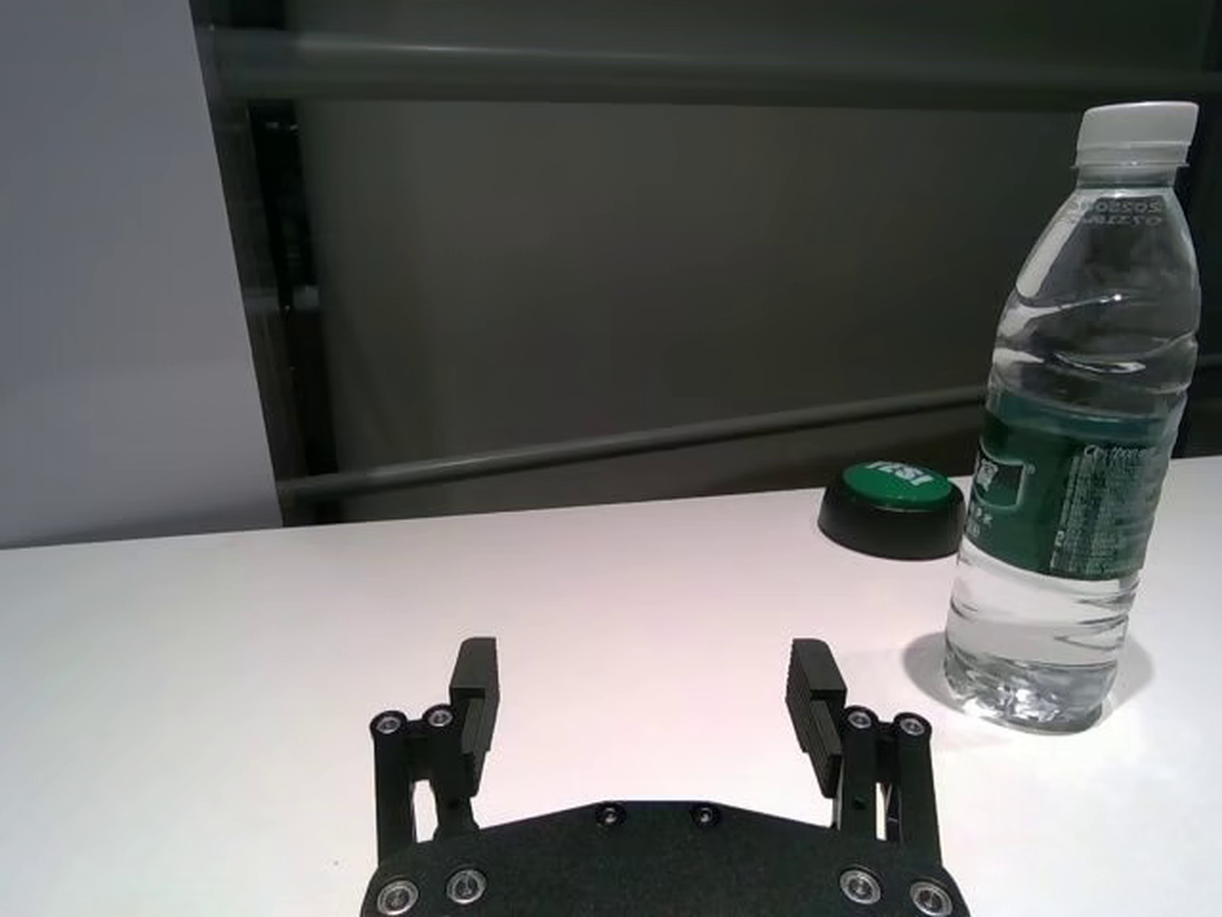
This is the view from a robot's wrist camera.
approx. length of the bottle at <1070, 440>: 22.8cm
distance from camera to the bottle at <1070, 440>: 25.8cm
